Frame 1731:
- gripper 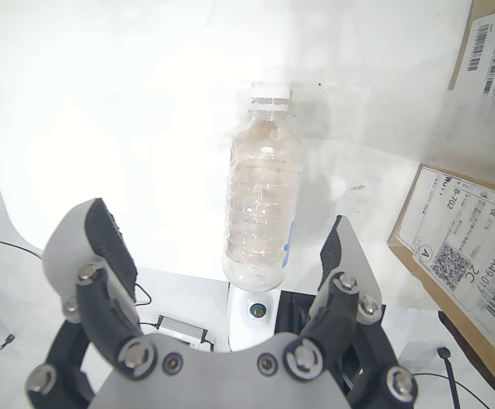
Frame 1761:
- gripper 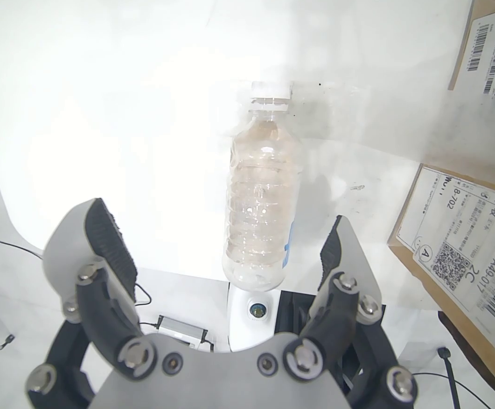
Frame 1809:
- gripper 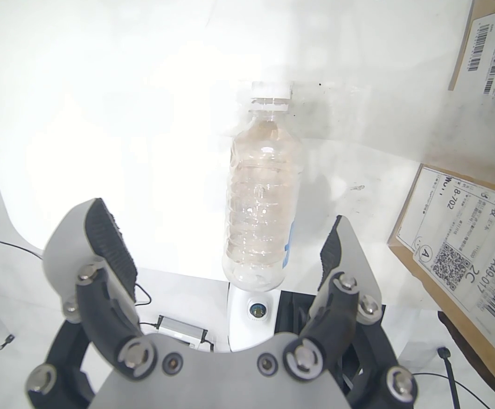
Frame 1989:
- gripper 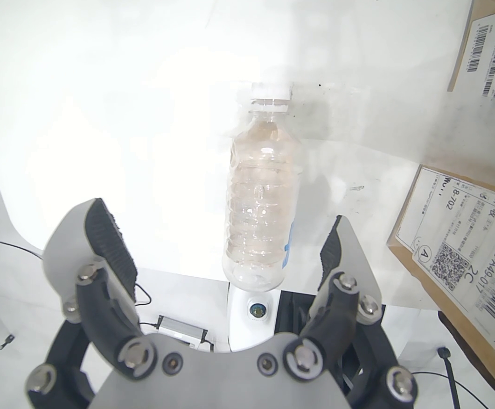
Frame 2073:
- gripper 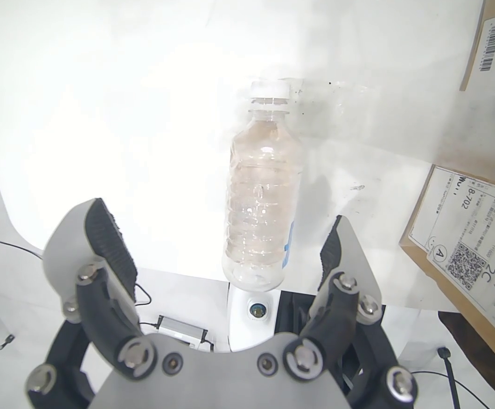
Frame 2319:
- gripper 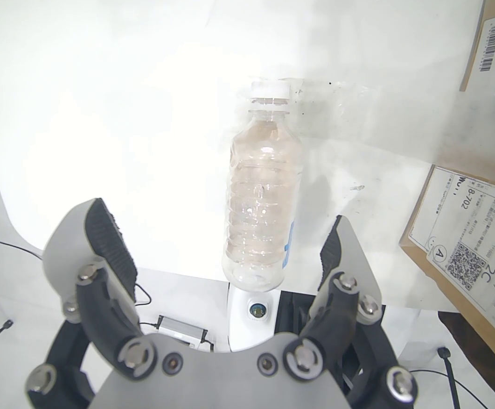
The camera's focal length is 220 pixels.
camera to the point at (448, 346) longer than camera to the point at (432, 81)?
yes
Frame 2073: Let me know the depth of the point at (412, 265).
272 mm
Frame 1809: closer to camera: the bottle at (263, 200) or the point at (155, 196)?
the bottle at (263, 200)
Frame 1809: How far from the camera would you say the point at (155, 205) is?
248 mm
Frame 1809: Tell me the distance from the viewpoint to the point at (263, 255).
198 mm
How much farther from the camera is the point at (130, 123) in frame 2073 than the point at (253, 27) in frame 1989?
32 mm
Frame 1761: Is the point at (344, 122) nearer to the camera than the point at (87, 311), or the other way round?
the point at (87, 311)
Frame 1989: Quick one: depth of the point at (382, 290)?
289 mm
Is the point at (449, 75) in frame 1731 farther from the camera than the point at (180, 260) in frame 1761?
no
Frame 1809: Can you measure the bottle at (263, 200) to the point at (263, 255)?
51 mm
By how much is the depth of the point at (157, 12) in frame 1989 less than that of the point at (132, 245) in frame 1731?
99 mm
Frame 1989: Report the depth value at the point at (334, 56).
188 mm
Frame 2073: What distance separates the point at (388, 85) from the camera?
195 mm
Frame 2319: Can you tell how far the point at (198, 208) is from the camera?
248 mm
